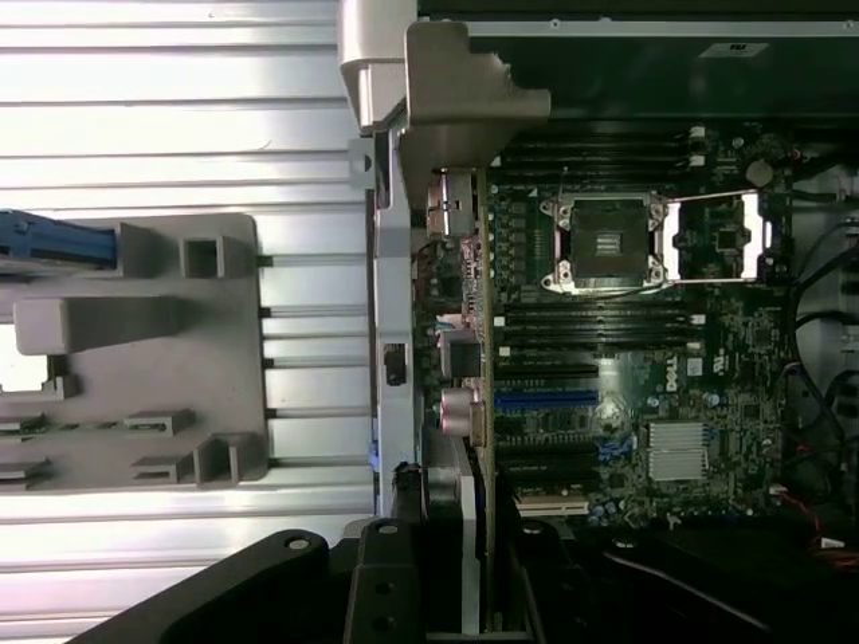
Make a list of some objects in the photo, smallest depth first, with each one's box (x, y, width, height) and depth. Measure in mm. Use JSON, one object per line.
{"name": "blue plastic part", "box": [0, 209, 118, 59], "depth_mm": 278}
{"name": "blue plastic part", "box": [599, 436, 35, 27], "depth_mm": 395}
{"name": "silver heatsink", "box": [648, 421, 59, 61], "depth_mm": 399}
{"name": "blue plastic part", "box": [494, 390, 105, 22], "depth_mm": 399}

